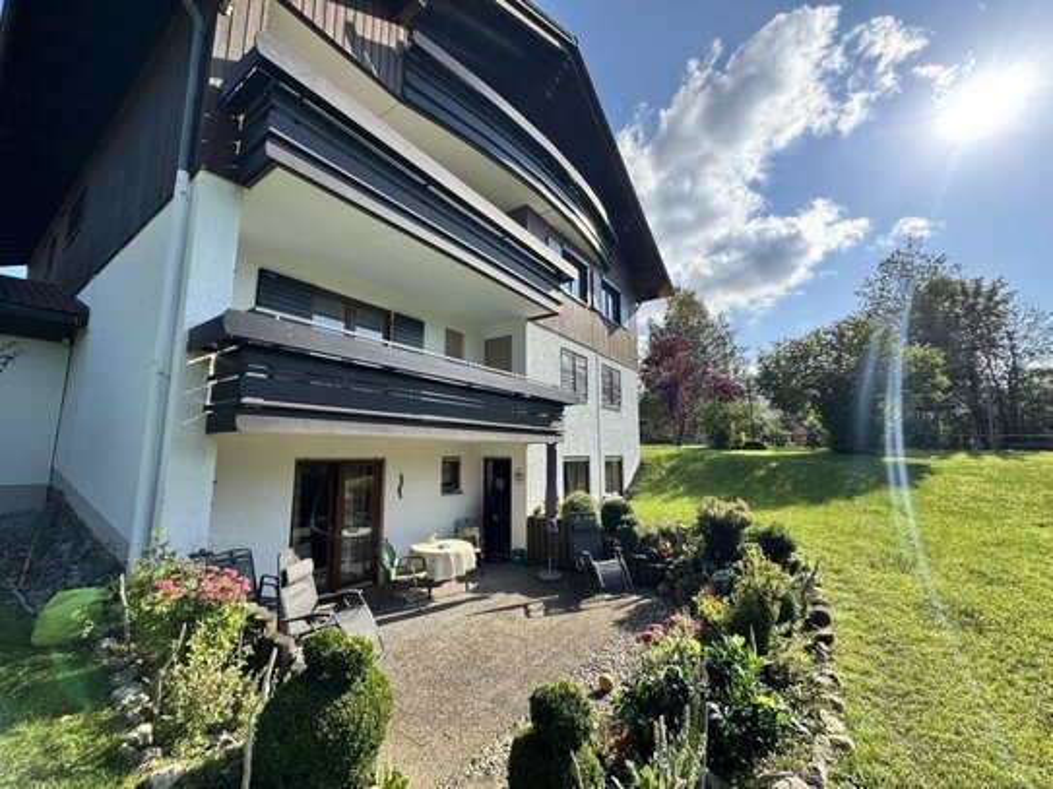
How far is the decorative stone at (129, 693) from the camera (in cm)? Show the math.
Opposite edges: (110, 701), (142, 685)
Real size ≈ 29.8 cm
Size in the image = sqrt((142 - 110)^2 + (701 - 685)^2) = 36 px
Focal length ≈ 470 px
Distance = focal length * real size / size in the image = 470 * 29.8 / 36 = 389.1 cm
